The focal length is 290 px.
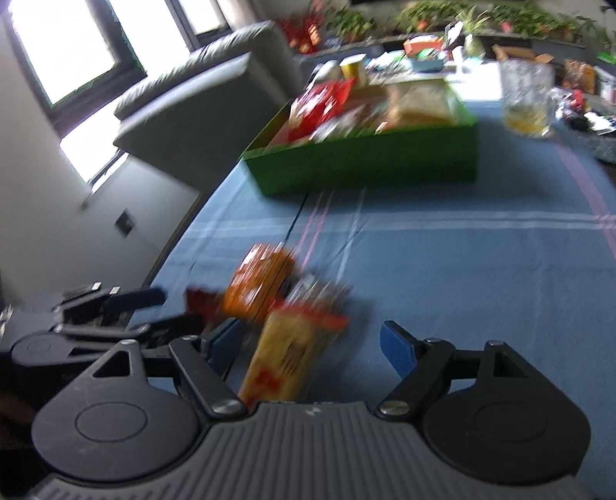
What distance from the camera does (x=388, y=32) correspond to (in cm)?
183.6

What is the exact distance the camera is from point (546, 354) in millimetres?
137

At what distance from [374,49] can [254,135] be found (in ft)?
6.238

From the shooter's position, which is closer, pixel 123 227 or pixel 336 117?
pixel 336 117

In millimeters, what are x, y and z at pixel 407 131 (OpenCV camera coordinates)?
(96, -123, 253)

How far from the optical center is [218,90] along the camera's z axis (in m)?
0.544

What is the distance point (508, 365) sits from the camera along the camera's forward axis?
68 mm

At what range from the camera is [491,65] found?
0.808 meters

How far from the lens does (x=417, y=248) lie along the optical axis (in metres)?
0.239

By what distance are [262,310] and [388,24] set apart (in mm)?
2654

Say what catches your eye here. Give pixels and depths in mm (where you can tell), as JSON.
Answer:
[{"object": "glass mug", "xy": [528, 102]}, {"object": "green box", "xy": [370, 162], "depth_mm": 293}, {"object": "yellow bag", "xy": [288, 353], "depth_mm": 167}, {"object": "orange pack", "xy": [261, 282], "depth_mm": 224}]

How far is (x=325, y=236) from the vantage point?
0.948 feet

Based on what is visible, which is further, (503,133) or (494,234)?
(503,133)

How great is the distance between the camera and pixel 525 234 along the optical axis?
0.670ft

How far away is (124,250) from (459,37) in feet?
5.791

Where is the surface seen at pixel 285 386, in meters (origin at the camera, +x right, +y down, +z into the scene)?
(-0.016, 0.081, 0.163)

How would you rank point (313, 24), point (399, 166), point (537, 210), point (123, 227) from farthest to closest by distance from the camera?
point (313, 24) > point (123, 227) > point (399, 166) > point (537, 210)

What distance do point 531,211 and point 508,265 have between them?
0.079m
